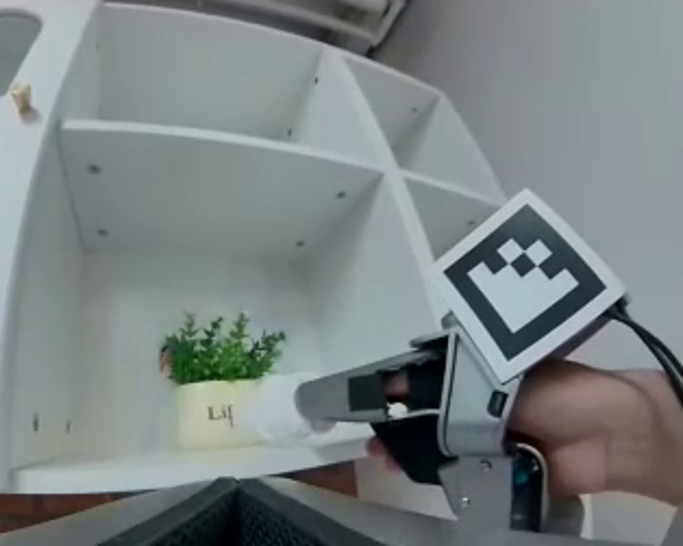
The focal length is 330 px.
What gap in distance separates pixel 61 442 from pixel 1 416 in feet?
0.549

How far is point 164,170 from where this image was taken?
33.1 centimetres

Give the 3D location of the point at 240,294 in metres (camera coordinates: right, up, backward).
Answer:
(-0.161, -0.034, -0.516)

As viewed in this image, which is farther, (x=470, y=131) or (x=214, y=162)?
(x=470, y=131)

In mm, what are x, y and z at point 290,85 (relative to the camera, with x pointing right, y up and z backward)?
(-81, 369, -615)

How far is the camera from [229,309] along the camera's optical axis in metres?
0.493

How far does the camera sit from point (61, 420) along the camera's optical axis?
23.1 cm

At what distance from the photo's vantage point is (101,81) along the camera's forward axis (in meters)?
0.439

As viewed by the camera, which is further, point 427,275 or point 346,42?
point 346,42

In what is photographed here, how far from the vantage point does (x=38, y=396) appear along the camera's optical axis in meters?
0.173

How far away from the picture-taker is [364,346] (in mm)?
463

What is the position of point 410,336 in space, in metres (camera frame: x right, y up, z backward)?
(0.082, -0.072, -0.397)

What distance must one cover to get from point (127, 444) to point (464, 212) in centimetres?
63.2

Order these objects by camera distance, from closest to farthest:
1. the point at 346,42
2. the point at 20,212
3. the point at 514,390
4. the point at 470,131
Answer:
the point at 514,390 < the point at 20,212 < the point at 470,131 < the point at 346,42

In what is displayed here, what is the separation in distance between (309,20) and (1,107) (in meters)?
1.168

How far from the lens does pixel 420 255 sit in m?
0.406

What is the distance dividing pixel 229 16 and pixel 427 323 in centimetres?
124.3

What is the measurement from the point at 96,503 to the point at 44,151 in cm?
46.4

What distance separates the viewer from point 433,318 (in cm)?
37.2

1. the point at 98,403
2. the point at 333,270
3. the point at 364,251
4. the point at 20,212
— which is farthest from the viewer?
the point at 333,270

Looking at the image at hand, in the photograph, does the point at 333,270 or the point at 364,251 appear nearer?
the point at 364,251

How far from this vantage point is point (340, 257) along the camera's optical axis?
1.719 feet

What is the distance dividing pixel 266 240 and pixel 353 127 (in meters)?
0.222
